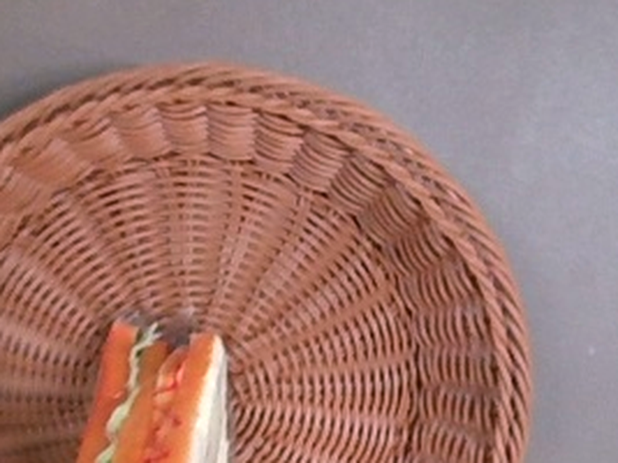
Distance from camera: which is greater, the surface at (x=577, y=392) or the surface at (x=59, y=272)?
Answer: surface at (x=577, y=392)
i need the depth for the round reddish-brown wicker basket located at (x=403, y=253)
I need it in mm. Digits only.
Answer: 413
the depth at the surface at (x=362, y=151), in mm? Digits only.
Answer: 373
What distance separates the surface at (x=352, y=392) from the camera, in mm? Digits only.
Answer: 425
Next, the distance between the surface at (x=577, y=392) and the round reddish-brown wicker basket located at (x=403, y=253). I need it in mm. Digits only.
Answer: 124
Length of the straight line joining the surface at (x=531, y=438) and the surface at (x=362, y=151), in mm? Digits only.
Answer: 184
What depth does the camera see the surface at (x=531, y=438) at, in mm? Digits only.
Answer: 460
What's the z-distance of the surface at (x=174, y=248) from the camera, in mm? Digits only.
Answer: 403
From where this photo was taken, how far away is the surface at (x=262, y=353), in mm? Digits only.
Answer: 410
